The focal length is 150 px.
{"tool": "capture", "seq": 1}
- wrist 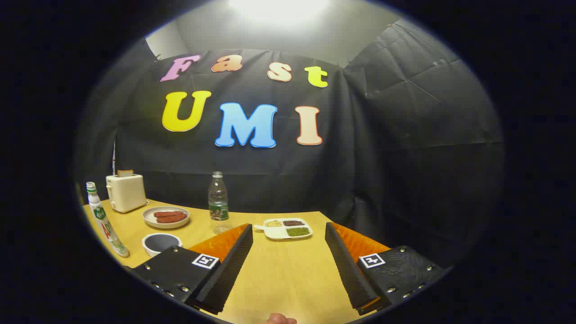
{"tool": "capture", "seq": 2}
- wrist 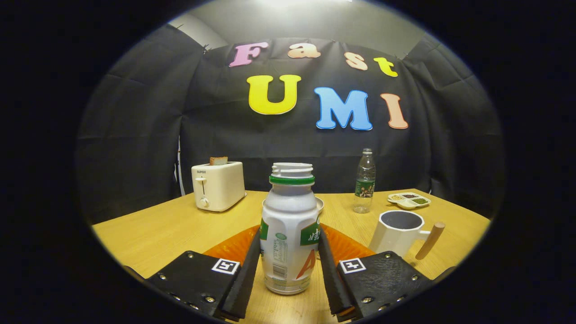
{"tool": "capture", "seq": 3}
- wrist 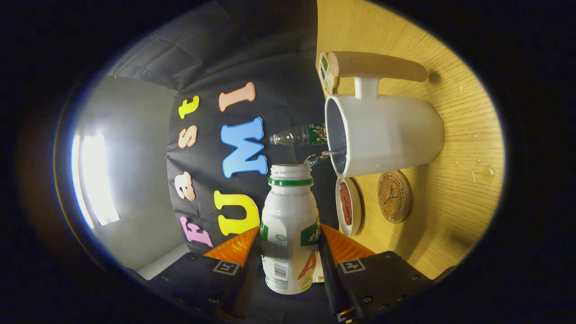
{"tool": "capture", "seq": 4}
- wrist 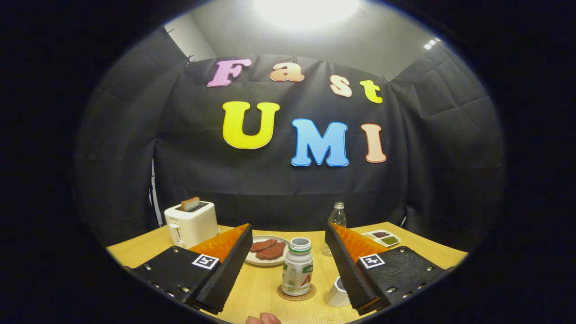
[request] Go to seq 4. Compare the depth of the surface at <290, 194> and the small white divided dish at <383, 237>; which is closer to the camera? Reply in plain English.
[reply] In the comparison between the surface at <290, 194> and the small white divided dish at <383, 237>, the closer to the camera is the small white divided dish at <383, 237>.
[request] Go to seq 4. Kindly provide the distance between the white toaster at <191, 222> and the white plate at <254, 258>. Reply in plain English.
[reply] The real-world distance between the white toaster at <191, 222> and the white plate at <254, 258> is approximately 229 millimeters.
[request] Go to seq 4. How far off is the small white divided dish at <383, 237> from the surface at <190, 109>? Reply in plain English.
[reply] The Euclidean distance from the surface at <190, 109> to the small white divided dish at <383, 237> measures 1240 millimeters.
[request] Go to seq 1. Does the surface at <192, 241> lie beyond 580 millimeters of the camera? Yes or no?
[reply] no
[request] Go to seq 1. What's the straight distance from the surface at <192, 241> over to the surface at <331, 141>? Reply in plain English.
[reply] A straight line from the surface at <192, 241> to the surface at <331, 141> would be 947 millimeters long.
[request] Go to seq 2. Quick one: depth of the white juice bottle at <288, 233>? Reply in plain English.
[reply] The white juice bottle at <288, 233> has a depth from the camera of 96 millimeters.
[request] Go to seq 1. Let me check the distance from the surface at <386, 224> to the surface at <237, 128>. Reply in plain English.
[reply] Going straight from the surface at <386, 224> to the surface at <237, 128> covers 1029 millimeters.
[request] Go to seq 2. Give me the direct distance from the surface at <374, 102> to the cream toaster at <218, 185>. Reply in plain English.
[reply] The cream toaster at <218, 185> lies at a distance from the surface at <374, 102> of about 973 millimeters.
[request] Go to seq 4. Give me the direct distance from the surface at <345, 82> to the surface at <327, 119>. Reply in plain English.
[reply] The 3D distance between the surface at <345, 82> and the surface at <327, 119> comes to 451 millimeters.
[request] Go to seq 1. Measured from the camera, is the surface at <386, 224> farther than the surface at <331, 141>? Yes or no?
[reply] no
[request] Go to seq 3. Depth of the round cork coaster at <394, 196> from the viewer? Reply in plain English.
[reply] The z-distance from the camera to the round cork coaster at <394, 196> is 130 millimeters.
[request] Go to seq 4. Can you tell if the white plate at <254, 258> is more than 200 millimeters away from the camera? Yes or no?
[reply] yes
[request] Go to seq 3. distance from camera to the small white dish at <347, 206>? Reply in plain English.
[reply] The range from the camera to the small white dish at <347, 206> is 284 millimeters.
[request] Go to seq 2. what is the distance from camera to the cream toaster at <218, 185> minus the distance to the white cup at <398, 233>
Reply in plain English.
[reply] The difference in camera distance, the cream toaster at <218, 185> minus the white cup at <398, 233>, is 270 millimeters.
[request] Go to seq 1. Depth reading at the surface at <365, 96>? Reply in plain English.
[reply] Relative to the camera, the surface at <365, 96> sits at a depth of 826 millimeters.
